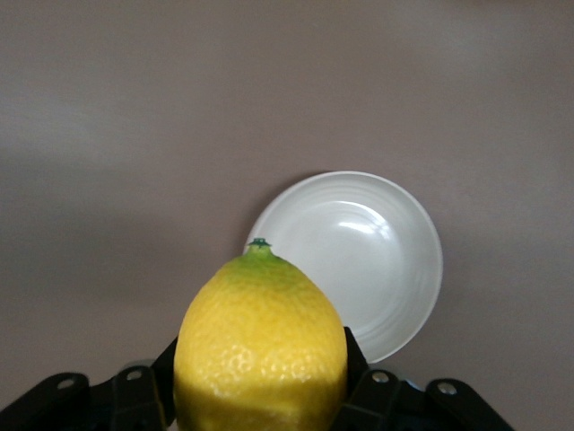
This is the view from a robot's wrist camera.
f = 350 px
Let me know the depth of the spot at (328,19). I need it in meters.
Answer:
0.335
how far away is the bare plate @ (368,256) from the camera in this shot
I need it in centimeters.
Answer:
35.7
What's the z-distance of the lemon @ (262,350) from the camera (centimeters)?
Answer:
10.0
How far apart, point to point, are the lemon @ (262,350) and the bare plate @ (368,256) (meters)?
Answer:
0.271
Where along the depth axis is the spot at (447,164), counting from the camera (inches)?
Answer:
14.3
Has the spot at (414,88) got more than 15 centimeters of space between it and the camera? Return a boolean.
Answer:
True
